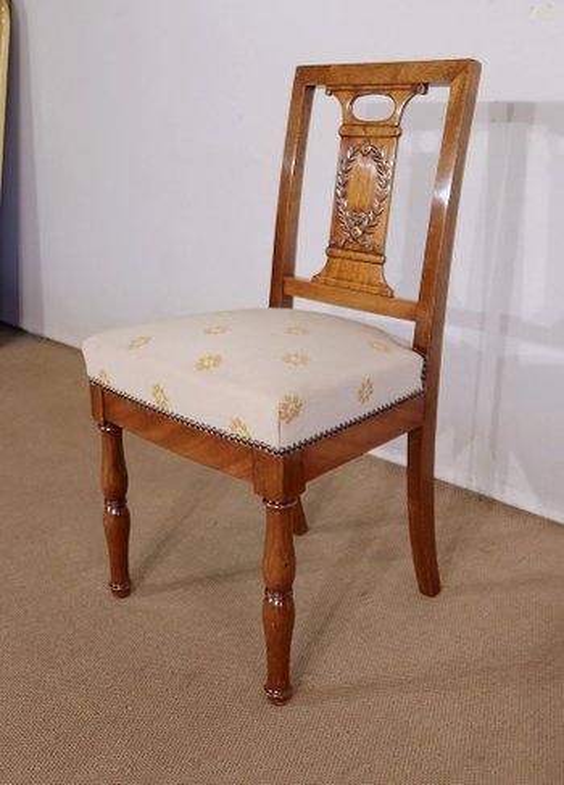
the carved splat located at (364, 191) longest visible dimension: 0.34 metres.
estimated width of the mahogany chair located at (302, 360): 0.53 metres.
object length the mahogany chair located at (302, 360): 0.94 metres.
